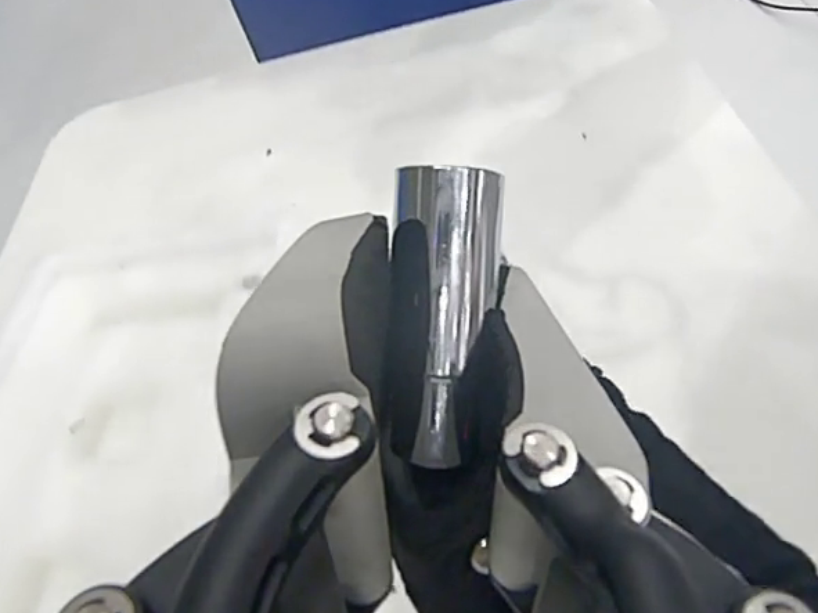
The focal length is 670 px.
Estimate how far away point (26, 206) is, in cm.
58.0
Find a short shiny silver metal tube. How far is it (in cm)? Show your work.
Position in the image: (456, 206)
Edges: (438, 467), (450, 166)
Size in the image = √((450 − 438)² + (467 − 166)²) = 301 px
True size ≈ 5.2 cm
Distance from the camera = focal length × true size ÷ size in the image = 670 × 5.2 ÷ 301 = 11.6 cm
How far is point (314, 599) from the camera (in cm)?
8.1
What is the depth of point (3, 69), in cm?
217.0
